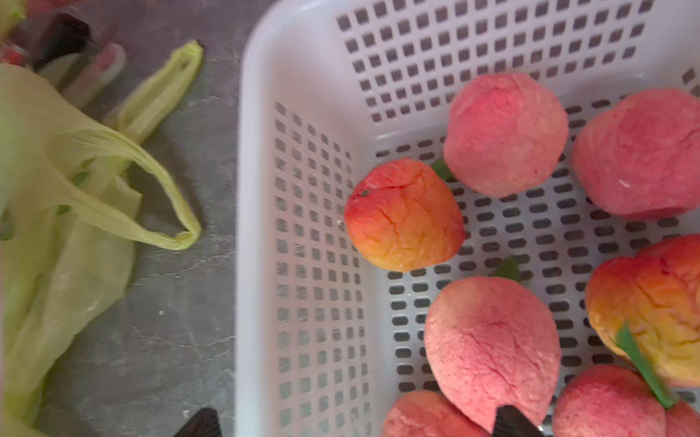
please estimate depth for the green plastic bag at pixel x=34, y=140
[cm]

29.9 centimetres

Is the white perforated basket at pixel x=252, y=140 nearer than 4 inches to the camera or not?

No

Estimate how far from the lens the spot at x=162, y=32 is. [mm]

389 millimetres

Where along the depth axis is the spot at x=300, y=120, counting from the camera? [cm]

21.1 centimetres

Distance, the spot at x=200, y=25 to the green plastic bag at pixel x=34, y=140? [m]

0.183 metres

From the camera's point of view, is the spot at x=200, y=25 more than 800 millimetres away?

No

